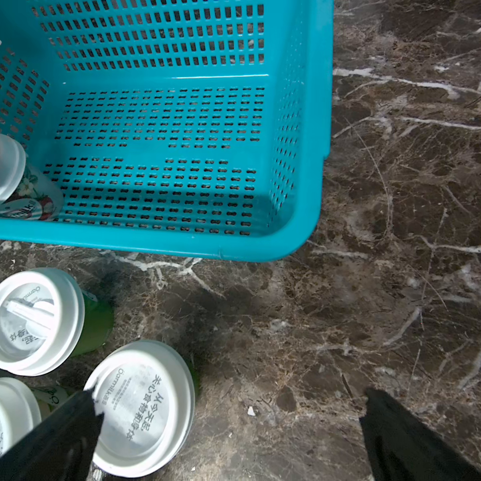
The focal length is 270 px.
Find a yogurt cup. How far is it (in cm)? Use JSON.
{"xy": [44, 321], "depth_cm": 19.5}
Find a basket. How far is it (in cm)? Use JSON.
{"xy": [164, 104], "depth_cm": 32.0}
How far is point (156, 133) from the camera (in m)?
0.310
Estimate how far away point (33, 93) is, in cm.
32.3
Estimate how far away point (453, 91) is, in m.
0.271
